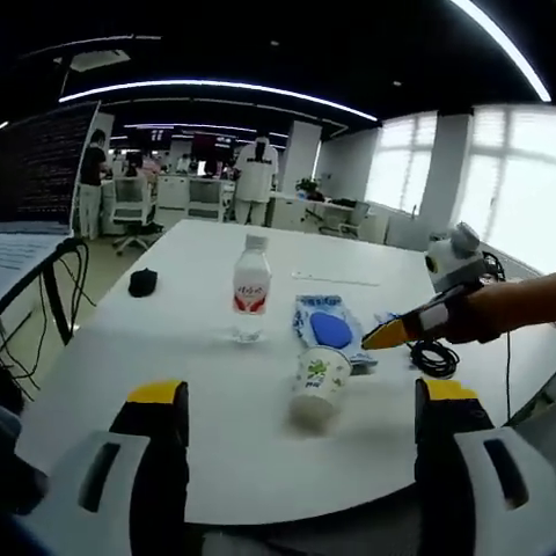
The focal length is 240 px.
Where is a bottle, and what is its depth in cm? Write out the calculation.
Pixel: (251, 280)
Opposite edges: (233, 288), (269, 288)
Span in the image = 269 - 233 = 36 px
Physical span: about 5.2 cm
Depth = focal length * physical span / span in the image = 240 * 5.2 / 36 = 34.7 cm
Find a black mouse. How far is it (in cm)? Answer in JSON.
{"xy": [144, 280], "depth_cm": 43.8}
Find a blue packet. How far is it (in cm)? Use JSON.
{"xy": [323, 321], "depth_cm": 47.2}
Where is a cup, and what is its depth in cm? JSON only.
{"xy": [323, 373], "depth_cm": 27.6}
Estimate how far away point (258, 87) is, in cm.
339.9
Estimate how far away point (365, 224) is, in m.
3.708
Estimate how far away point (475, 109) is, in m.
2.069
